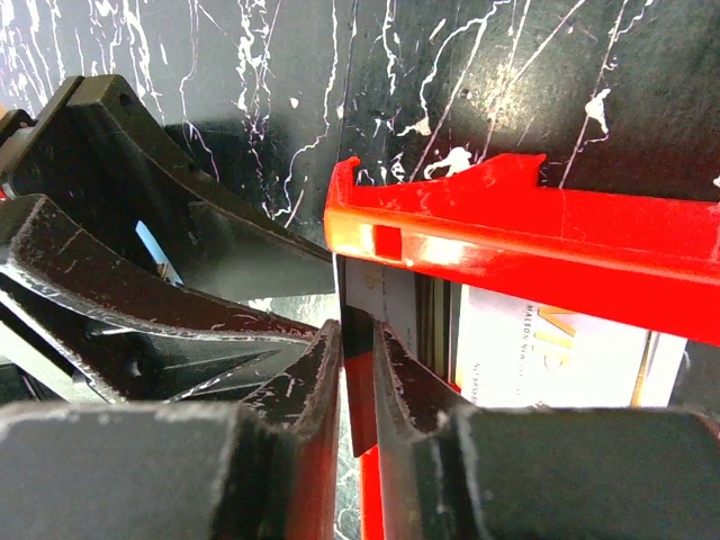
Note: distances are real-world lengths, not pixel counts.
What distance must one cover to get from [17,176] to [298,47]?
0.380 feet

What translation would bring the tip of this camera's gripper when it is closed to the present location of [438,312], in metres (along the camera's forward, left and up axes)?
(0.011, -0.029, 0.006)

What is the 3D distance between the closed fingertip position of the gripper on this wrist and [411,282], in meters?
0.024

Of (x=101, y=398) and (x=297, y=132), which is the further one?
(x=297, y=132)

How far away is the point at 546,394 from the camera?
0.499 feet

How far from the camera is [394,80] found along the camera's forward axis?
0.526 feet

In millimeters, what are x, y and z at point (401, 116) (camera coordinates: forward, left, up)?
(164, -14, 59)

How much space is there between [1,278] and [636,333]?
0.537ft

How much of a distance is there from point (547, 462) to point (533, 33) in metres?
0.132

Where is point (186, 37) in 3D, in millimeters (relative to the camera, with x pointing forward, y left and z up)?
(223, 91, 121)

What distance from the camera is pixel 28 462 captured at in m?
0.032

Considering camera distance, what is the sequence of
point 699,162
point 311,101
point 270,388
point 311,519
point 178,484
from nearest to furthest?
point 178,484 → point 311,519 → point 270,388 → point 699,162 → point 311,101

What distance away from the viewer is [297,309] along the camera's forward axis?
25.0 centimetres

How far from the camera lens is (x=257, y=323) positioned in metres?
0.146

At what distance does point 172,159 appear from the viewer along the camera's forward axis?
15.9 cm

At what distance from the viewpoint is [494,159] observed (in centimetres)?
14.2

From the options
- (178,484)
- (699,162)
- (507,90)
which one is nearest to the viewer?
(178,484)

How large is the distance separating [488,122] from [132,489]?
0.144 metres

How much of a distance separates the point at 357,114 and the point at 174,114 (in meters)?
0.137

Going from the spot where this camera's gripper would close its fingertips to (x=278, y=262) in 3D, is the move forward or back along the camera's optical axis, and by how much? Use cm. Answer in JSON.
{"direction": "forward", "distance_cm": 3.8}

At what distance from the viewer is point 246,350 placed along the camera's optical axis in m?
0.153

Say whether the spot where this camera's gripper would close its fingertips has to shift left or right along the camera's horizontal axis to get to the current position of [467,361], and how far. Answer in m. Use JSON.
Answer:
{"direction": "right", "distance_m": 0.041}

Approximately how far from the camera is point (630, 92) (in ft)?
0.387

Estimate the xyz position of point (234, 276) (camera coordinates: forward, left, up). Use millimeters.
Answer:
(192, 57, -1)

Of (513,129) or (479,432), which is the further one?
(513,129)

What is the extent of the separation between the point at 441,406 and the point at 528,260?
32 mm

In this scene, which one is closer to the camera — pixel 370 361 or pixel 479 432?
pixel 479 432
